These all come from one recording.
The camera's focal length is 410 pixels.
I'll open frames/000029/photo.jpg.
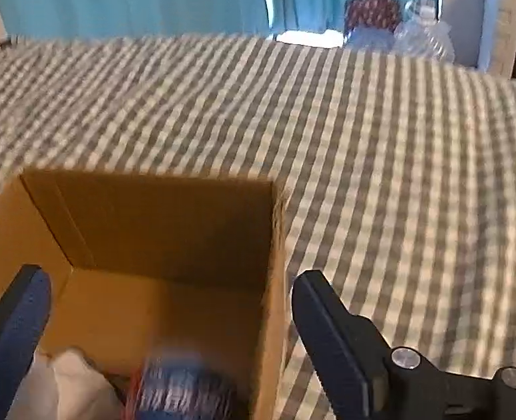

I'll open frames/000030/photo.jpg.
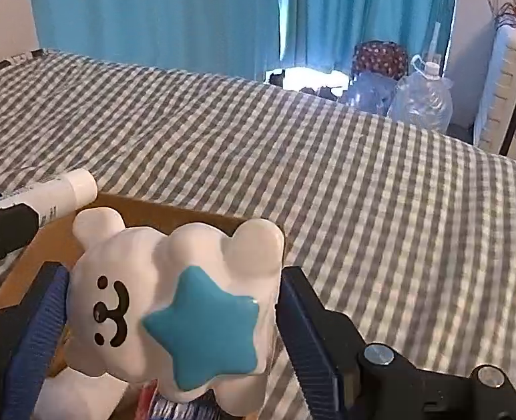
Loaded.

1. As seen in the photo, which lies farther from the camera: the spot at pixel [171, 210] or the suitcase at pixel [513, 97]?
the suitcase at pixel [513, 97]
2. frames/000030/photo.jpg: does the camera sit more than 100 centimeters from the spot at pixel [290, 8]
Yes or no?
yes
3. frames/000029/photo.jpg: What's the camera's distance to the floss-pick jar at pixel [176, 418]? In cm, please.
17.9 centimeters
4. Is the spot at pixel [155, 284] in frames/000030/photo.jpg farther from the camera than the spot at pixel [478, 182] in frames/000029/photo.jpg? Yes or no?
no
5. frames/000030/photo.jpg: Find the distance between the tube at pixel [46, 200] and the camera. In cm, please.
16.5 centimeters
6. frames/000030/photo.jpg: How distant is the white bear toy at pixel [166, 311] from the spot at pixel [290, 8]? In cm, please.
221.7 centimeters
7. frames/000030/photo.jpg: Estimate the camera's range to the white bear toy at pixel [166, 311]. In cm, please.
9.5 centimeters
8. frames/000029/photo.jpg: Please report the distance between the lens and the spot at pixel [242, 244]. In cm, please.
25.4 centimeters
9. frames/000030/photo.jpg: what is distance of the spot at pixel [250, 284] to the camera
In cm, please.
10.1 centimeters
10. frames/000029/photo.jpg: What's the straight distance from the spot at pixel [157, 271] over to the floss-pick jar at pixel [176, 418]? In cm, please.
13.4 centimeters
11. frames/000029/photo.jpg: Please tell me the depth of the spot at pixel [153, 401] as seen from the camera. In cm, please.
18.5 centimeters
